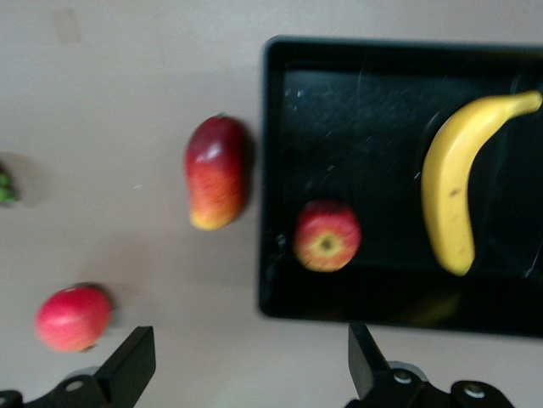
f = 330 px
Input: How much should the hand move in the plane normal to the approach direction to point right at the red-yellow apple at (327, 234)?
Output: The sideways and vertical offset from the gripper's axis to the red-yellow apple at (327, 234) is 61 millimetres to the right and 23 millimetres up.
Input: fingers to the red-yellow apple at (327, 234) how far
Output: From the fingertips, the distance to the red-yellow apple at (327, 234) comes to 169 millimetres.
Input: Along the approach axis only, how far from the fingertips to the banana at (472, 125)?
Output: Looking down the gripper's axis, the fingertips are behind the banana by 147 millimetres.
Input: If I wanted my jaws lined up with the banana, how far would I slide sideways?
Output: The arm's lateral step to align the jaws with the banana is 192 millimetres to the right.
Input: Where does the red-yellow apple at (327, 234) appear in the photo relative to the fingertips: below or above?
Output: In the photo, the red-yellow apple at (327, 234) is above the fingertips.
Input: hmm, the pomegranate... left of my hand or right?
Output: With respect to the fingers, the pomegranate is located on the left.
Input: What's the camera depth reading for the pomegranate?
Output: From the viewpoint of this photo, the pomegranate is 386 millimetres away.
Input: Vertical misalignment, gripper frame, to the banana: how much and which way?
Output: Looking through the wrist camera, the vertical separation between the gripper's forward line and the banana is 125 millimetres up.
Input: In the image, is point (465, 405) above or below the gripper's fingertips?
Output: Point (465, 405) appears below the gripper's fingertips in the image.
